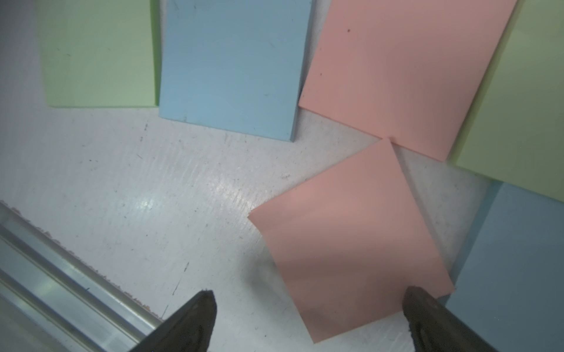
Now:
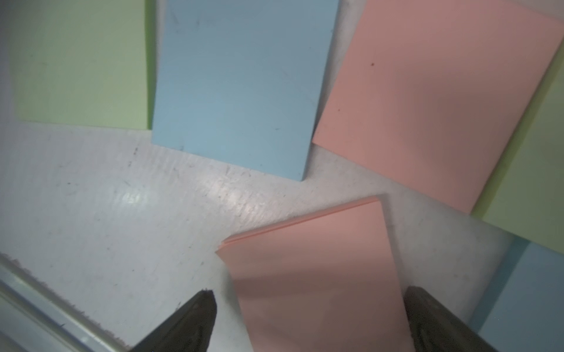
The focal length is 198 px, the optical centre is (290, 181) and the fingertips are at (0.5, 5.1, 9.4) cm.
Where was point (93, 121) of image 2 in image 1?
[109, 102]
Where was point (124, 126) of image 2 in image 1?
[135, 104]
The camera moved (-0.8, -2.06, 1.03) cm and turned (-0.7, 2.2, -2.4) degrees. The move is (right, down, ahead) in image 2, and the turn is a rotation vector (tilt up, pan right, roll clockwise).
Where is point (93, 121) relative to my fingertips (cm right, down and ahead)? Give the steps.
Match in image 1: (109, 102)
Lens distortion: small
With the camera's turn undone = (109, 102) rotated by (0.7, -2.2, 2.4) degrees = (97, 88)
Disparity in y = 88 - 121 = -33 px
Pixels from centre = 88 - 181 = -93 px
Depth = (focal length * move down - pixels from centre * move ahead) / disparity = (198 * (-2.06) - (-93) * 1.03) / (-33) = (-407.88 - (-95.79)) / (-33) = -312.09 / (-33) = 9.5 cm
Right of the camera ~ -9.6 cm
Down from the camera ~ -2.7 cm
Offset = (right, down, depth) - fingertips = (-9.6, -2.7, 9.5) - (0.5, 5.1, 9.4) = (-10.1, -7.8, 0.1) cm
Between the fingers? no
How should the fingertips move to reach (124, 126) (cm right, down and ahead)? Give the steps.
Match in image 1: (135, 104)
Lens distortion: small
With the camera's turn undone = (135, 104) rotated by (0.7, -2.2, 2.4) degrees = (125, 92)
Disparity in y = 92 - 126 = -34 px
Pixels from centre = 92 - 181 = -89 px
Depth = (focal length * move down - pixels from centre * move ahead) / disparity = (198 * (-2.06) - (-89) * 1.03) / (-34) = (-407.88 - (-91.67)) / (-34) = -316.21 / (-34) = 9.3 cm
Right of the camera ~ -7.9 cm
Down from the camera ~ -2.4 cm
Offset = (right, down, depth) - fingertips = (-7.9, -2.4, 9.3) - (0.5, 5.1, 9.4) = (-8.4, -7.5, -0.1) cm
Between the fingers? no
